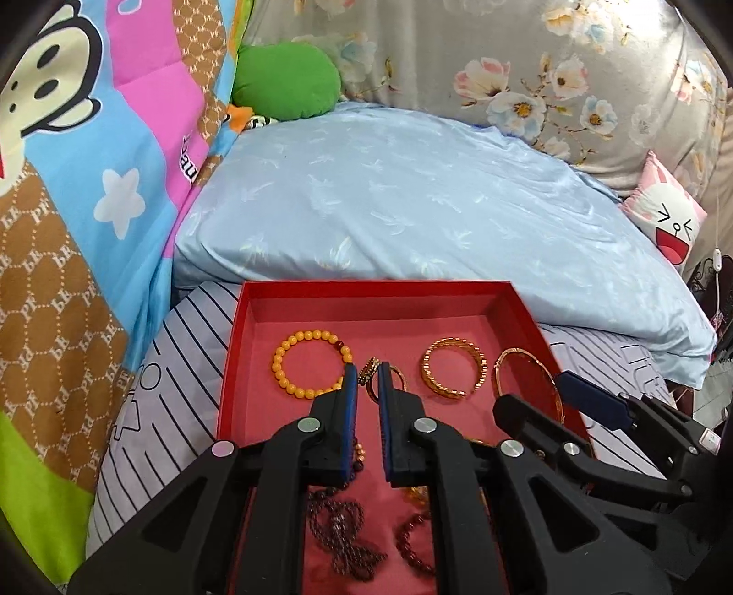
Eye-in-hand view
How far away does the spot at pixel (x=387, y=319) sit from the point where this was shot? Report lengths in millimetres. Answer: 254 millimetres.
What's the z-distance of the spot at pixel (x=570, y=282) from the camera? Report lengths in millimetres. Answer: 293 millimetres.
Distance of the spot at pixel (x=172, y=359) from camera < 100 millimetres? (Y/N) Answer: N.
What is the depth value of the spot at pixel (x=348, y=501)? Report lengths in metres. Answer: 0.145 metres.
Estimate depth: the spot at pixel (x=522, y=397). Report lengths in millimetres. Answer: 213 millimetres.
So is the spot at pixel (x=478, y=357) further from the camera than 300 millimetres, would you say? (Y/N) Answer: N.
